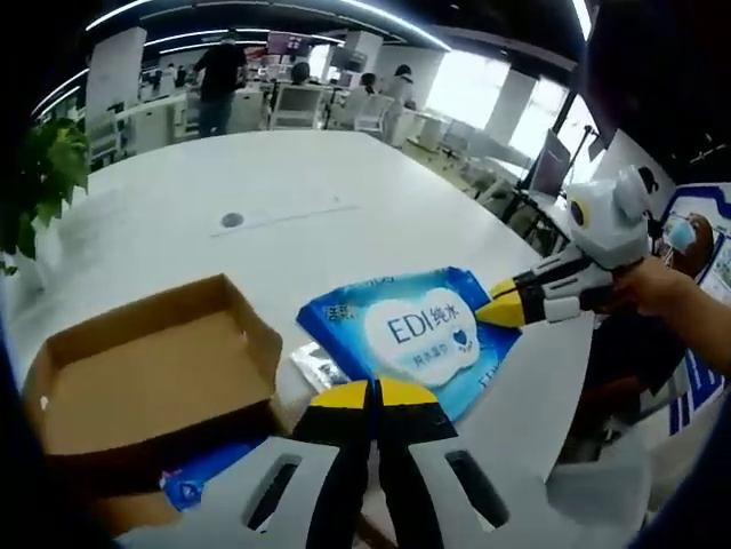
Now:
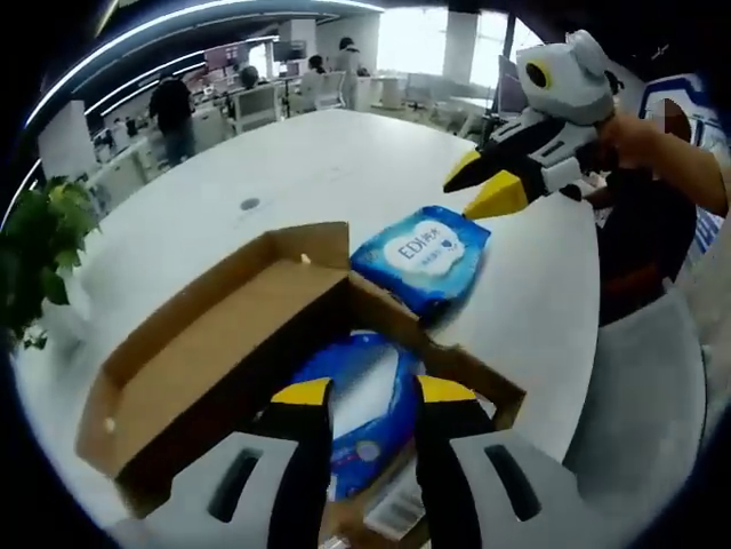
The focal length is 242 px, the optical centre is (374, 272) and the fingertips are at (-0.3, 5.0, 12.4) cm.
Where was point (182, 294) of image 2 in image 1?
[133, 307]
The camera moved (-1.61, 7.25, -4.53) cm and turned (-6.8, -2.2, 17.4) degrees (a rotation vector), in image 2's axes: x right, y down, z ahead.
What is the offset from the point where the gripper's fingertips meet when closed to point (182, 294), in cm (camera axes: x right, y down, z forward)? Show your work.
Same point in image 1: (133, 307)
Lens distortion: too large to triangulate
Estimated depth: about 20.7 cm
Right of the camera: about -21.6 cm
Down from the camera: about 2.4 cm
From the fingertips = (right, down, depth) - fingertips = (-21.6, 2.4, 20.7) - (-0.3, 5.0, 12.4) = (-21.3, -2.6, 8.3) cm
Is that point where the fingertips would close? no
